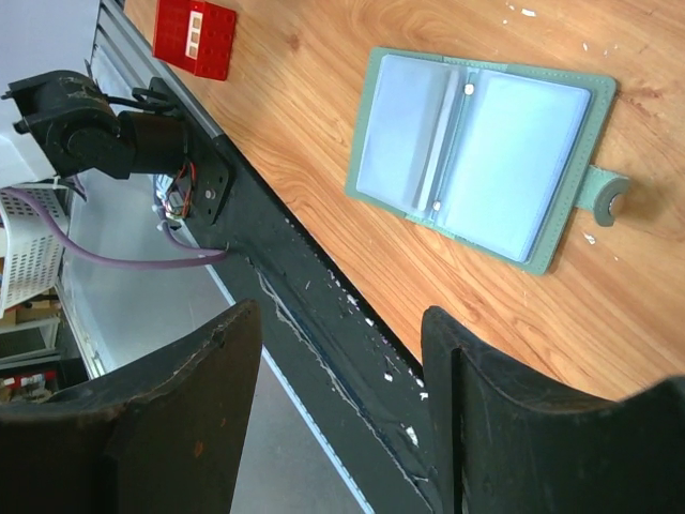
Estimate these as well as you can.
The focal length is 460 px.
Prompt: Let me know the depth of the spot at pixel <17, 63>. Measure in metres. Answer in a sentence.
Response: Looking through the camera, the spot at pixel <17, 63> is about 0.635 m away.

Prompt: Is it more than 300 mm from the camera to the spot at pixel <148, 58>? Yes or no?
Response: Yes

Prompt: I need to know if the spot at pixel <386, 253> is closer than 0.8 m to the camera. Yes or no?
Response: Yes

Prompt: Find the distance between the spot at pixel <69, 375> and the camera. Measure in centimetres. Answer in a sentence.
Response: The estimated depth of the spot at pixel <69, 375> from the camera is 349.4 cm.

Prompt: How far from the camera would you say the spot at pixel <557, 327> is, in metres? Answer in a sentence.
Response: The camera is separated from the spot at pixel <557, 327> by 0.248 m.

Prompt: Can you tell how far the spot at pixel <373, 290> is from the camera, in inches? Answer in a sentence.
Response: The distance between the lens and the spot at pixel <373, 290> is 13.4 in.

